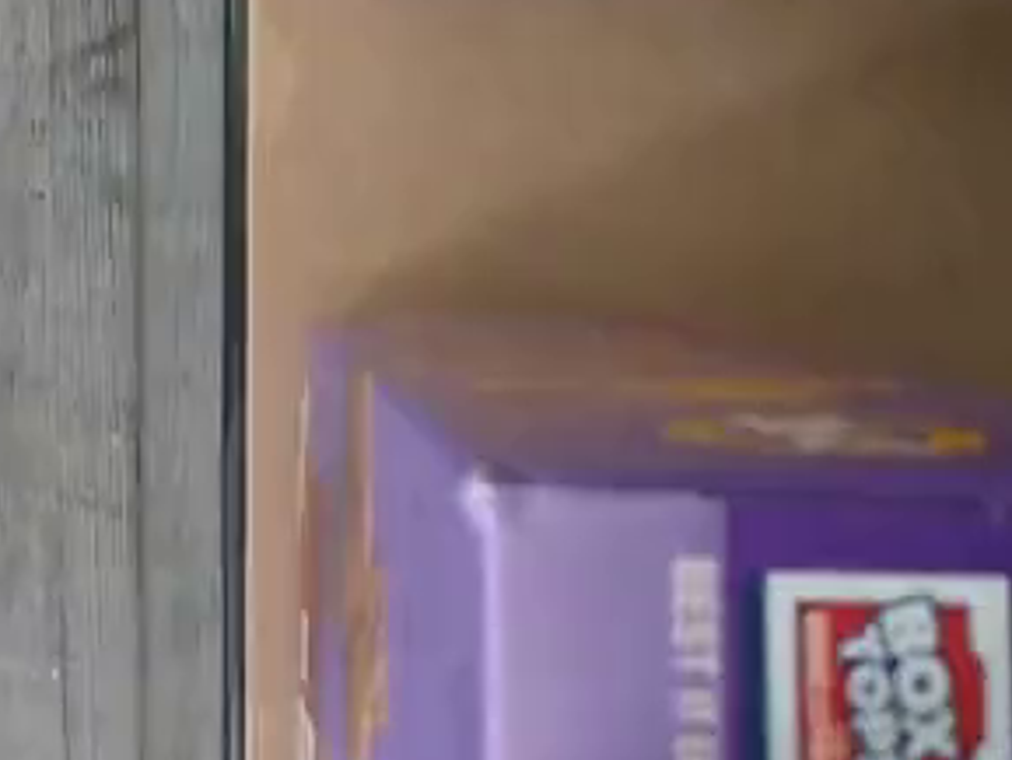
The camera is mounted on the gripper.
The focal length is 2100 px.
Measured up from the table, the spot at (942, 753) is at 0.196 m.
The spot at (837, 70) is 0.000 m above the table.
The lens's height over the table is 0.320 m.
